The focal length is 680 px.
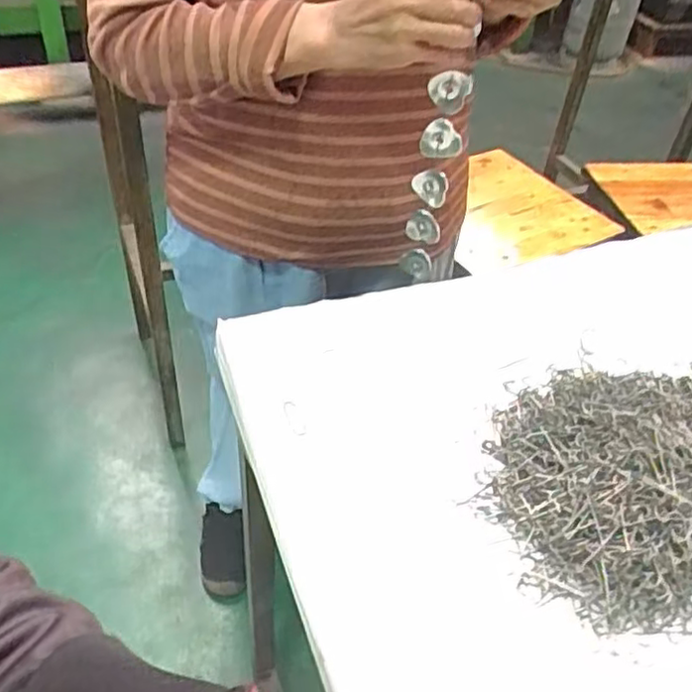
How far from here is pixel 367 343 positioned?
1.918ft

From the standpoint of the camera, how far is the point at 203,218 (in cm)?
72.9

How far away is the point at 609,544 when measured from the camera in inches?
16.68

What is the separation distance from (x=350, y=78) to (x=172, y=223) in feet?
0.982

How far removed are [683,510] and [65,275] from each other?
184.0 cm

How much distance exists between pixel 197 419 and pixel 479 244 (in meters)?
0.798

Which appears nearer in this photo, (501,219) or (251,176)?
(251,176)

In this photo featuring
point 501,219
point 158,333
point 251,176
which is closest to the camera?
point 251,176

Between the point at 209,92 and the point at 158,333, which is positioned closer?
the point at 209,92

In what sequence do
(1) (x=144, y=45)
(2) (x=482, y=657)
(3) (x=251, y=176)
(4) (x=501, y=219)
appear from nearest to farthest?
1. (2) (x=482, y=657)
2. (1) (x=144, y=45)
3. (3) (x=251, y=176)
4. (4) (x=501, y=219)

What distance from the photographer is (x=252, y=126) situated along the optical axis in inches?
24.94

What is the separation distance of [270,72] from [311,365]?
0.238m

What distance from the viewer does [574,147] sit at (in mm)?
1999

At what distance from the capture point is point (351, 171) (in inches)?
25.75

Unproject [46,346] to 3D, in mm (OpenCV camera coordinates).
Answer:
(-778, 1, 1758)

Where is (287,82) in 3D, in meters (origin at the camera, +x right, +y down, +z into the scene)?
(-0.050, -0.222, 0.570)

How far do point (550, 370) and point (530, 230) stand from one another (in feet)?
1.691

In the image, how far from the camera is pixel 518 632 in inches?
16.36

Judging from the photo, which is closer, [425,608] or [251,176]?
[425,608]

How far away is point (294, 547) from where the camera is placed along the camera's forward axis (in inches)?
18.26

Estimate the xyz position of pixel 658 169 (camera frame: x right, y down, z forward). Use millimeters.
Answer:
(568, -322, 1231)

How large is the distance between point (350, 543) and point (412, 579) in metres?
0.049

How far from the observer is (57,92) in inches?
96.94
